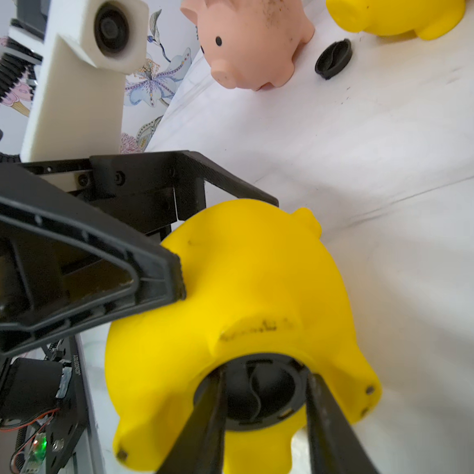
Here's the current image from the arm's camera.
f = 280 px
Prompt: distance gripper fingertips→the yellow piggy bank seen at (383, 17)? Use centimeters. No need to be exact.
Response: Approx. 21 centimetres.

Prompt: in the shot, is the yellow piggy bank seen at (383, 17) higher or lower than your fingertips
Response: Higher.

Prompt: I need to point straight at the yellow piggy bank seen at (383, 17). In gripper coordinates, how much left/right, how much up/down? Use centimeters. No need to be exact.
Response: Right by 7 centimetres, then up by 13 centimetres.

